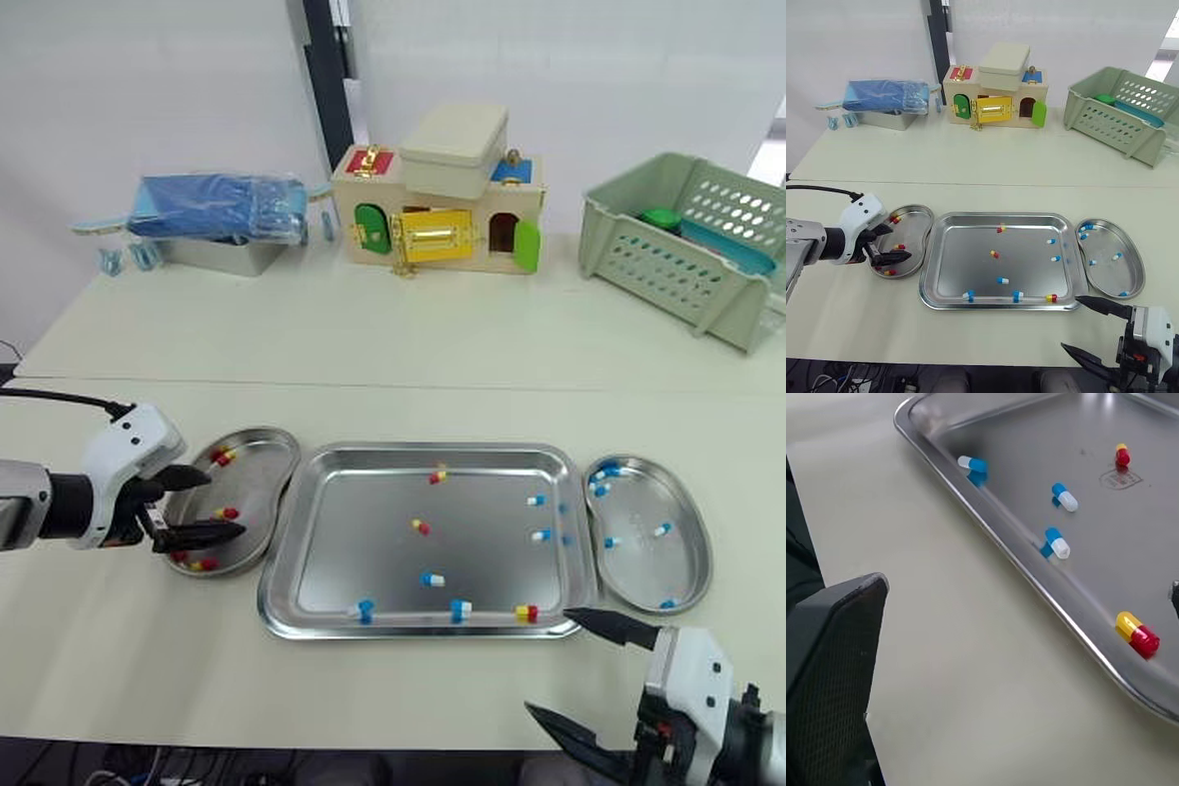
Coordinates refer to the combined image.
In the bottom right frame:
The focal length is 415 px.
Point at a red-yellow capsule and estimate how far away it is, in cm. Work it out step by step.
Pixel: (1137, 632)
Edges: (1117, 615), (1155, 653)
Apparent span = √((1155 − 1117)² + (653 − 615)²) = 54 px
True span ≈ 2.0 cm
Depth = focal length × true span ÷ apparent span = 415 × 2.0 ÷ 54 = 15.4 cm
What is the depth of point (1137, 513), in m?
0.227
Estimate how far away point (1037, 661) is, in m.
0.167
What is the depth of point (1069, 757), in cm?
13.9
